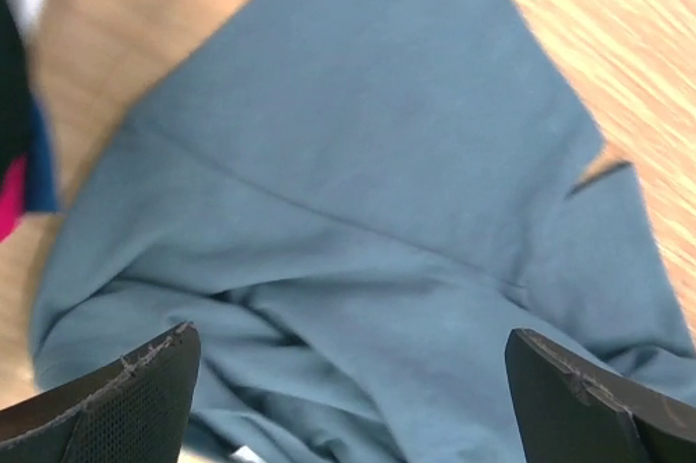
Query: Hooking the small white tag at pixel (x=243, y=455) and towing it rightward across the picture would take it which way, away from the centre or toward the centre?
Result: toward the centre
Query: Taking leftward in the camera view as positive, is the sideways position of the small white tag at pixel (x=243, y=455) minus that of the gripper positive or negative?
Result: positive
